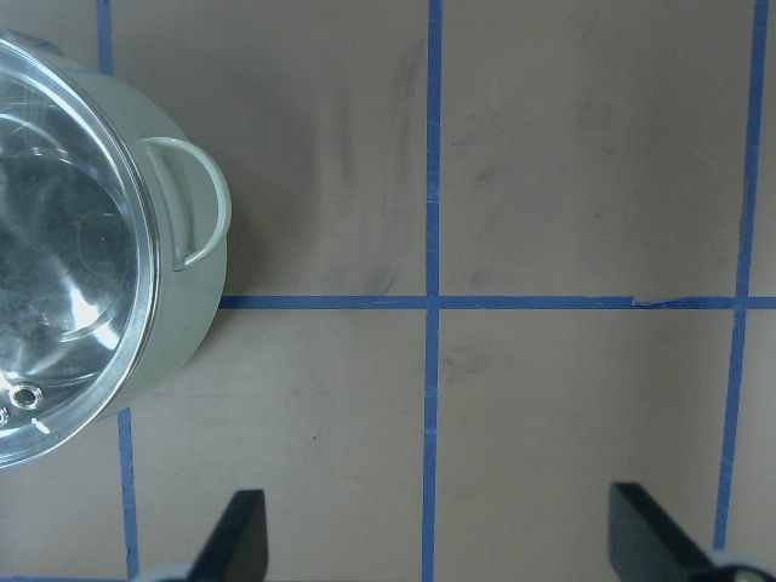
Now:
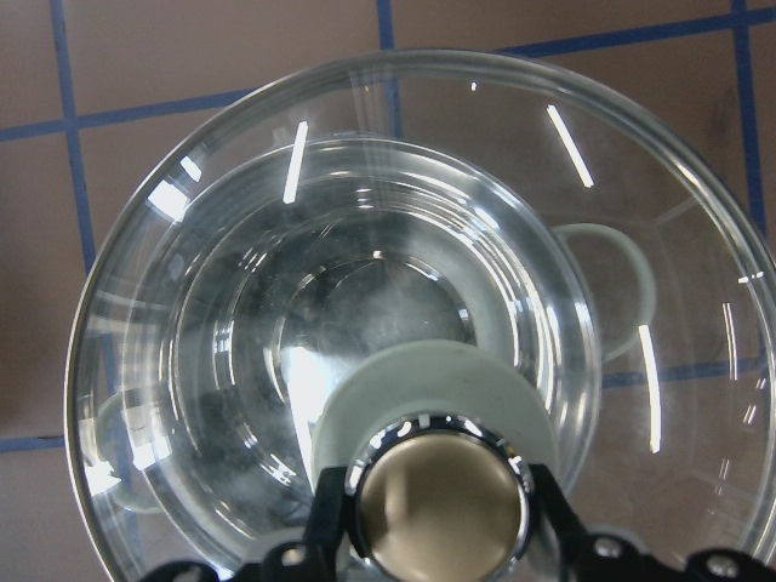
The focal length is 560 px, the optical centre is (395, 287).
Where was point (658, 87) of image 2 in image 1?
[354, 30]
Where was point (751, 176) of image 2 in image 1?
[429, 127]
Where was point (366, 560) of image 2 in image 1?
out of view
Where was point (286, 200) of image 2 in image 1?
out of view
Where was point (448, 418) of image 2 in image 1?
out of view
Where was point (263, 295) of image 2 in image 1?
out of view
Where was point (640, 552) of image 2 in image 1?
on the gripper
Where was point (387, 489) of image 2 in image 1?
out of view
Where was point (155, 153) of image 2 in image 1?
out of view
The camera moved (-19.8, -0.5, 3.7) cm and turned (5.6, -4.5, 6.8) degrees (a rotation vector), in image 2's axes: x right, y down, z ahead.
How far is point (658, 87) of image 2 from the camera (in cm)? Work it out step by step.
In image 1: (354, 30)
Lens distortion: small
Without the rotation = (354, 30) rotated by (-5.6, 4.5, -6.8) degrees = (373, 98)
Disparity in x = 373 − 658 = -285 px
Pixels from centre = 373 − 395 = -22 px
Depth = (focal length × move right − pixels from centre × move ahead) ÷ disparity = (560 × (-19.8) − (-22) × 3.7) ÷ (-285) = (-11088 − (-81.4)) ÷ (-285) = -11006.6 ÷ (-285) = 38.6 cm
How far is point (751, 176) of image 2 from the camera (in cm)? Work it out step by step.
In image 1: (429, 127)
Lens distortion: small
Without the rotation = (429, 127) rotated by (-5.6, 4.5, -6.8) degrees = (456, 178)
Disparity in x = 456 − 751 = -295 px
Pixels from centre = 456 − 395 = 61 px
Depth = (focal length × move right − pixels from centre × move ahead) ÷ disparity = (560 × (-19.8) − 61 × 3.7) ÷ (-295) = (-11088 − 225.7) ÷ (-295) = -11313.7 ÷ (-295) = 38.4 cm
